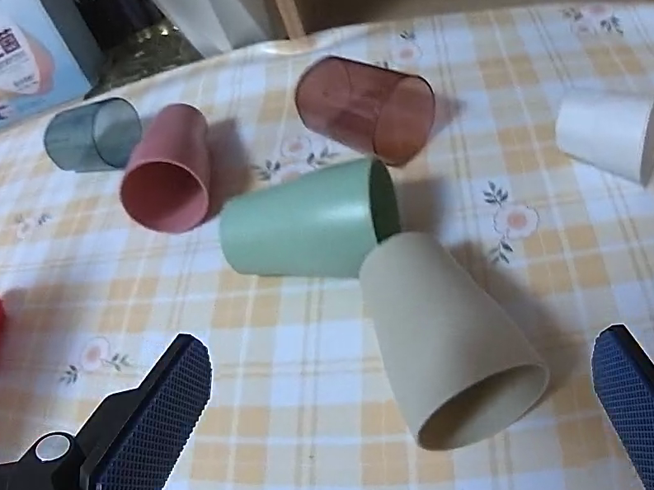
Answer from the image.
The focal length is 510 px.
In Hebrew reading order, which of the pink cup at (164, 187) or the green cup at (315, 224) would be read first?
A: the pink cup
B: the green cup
B
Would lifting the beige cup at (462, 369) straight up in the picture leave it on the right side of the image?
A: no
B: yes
B
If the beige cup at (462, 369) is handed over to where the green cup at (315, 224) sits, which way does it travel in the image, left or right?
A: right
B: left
B
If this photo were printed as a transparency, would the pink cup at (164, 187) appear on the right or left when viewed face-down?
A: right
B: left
A
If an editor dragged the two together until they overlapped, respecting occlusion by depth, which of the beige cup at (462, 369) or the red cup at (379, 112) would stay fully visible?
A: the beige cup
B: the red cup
A
